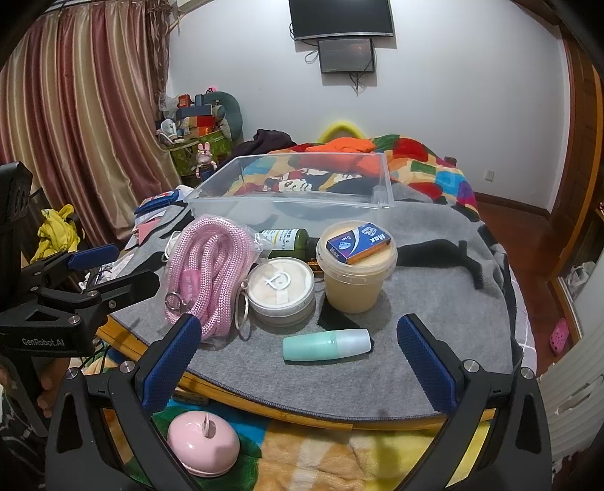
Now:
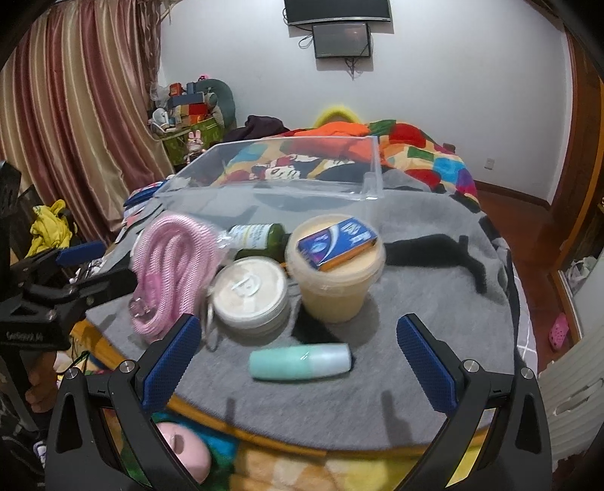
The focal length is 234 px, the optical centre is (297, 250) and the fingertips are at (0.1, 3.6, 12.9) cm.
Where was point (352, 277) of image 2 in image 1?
[373, 269]
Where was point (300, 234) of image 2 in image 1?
[328, 236]
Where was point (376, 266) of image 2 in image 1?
[390, 261]
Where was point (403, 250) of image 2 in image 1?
[410, 253]
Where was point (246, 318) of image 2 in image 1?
[279, 308]
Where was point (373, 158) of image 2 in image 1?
[382, 172]
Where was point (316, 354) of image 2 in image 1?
[341, 338]
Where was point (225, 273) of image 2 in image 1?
[257, 270]
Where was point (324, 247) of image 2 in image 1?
[349, 245]
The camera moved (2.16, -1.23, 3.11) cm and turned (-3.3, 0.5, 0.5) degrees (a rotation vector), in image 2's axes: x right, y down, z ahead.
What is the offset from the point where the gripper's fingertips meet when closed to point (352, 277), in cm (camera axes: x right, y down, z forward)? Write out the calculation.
In image 1: (373, 269)
Lens distortion: small
With the camera's turn undone = (373, 269) rotated by (3.3, -0.5, -0.5) degrees = (371, 255)
Parallax in y = 255 - 277 = -22 px
Pixels from centre = 255 - 250 = 5 px
Depth = (focal length · move down - pixels from centre · move ahead) / parallax = (234 · (-1.23) - 5 · 3.11) / (-22) = (-287.82 - 15.55) / (-22) = -303.37 / (-22) = 13.8 cm
Right of the camera = (x - centre x) · depth / focal length = (352 - 297) · 13.8 / 234 = 3.2 cm
Down from the camera = (y - centre y) · depth / focal length = (277 - 250) · 13.8 / 234 = 1.6 cm
From the fingertips = (right, down, depth) - fingertips = (3.2, 1.6, 13.8) - (0.1, 3.6, 12.9) = (3.1, -2.0, 0.9) cm
Between the fingers? maybe
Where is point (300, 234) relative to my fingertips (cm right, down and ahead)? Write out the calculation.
In image 1: (328, 236)
Lens distortion: small
With the camera's turn undone = (328, 236) rotated by (3.3, -0.5, -0.5) degrees = (326, 222)
Parallax in x = 326 - 300 = 26 px
Pixels from centre = 326 - 297 = 29 px
Depth = (focal length · move right - pixels from centre · move ahead) / parallax = (234 · 2.16 - 29 · 3.11) / 26 = (505.44 - 90.19) / 26 = 415.25 / 26 = 16.0 cm
Right of the camera = (x - centre x) · depth / focal length = (300 - 297) · 16.0 / 234 = 0.2 cm
Down from the camera = (y - centre y) · depth / focal length = (234 - 250) · 16.0 / 234 = -1.1 cm
From the fingertips = (right, down, depth) - fingertips = (0.2, -1.1, 16.0) - (0.1, 3.6, 12.9) = (0.1, -4.7, 3.1) cm
Between the fingers? no
